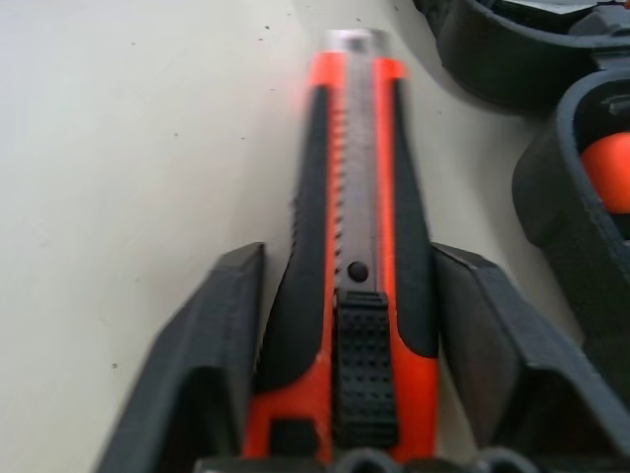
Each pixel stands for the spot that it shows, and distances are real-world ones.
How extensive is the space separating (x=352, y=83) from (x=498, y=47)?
4.1 centimetres

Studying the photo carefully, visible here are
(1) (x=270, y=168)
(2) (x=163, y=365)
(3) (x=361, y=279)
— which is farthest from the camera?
(1) (x=270, y=168)

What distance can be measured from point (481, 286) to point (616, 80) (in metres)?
0.07

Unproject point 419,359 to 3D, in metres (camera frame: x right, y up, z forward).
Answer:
(0.021, -0.025, 0.080)

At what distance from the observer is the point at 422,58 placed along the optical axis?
131 millimetres

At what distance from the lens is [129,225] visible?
103 mm

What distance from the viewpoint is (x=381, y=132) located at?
10.4 centimetres

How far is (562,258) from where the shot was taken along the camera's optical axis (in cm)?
8.9

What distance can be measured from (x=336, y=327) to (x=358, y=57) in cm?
8.3

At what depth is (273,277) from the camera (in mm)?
97

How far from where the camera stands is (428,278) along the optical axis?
8.8cm

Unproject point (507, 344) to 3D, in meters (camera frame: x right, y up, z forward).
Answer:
(0.031, -0.017, 0.062)

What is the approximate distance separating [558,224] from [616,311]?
22 mm

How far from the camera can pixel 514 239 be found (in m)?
0.10

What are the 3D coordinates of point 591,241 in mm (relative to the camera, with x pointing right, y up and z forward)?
(57, -1, 79)

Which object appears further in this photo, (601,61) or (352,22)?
(352,22)

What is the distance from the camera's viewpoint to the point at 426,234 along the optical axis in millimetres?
92

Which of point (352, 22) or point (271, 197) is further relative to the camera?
point (352, 22)

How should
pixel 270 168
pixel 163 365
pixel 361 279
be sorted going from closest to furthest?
pixel 163 365 → pixel 361 279 → pixel 270 168

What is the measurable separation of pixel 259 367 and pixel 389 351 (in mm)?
26

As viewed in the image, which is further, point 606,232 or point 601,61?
point 601,61

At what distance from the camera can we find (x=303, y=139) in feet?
0.35

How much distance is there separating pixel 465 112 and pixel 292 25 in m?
0.07
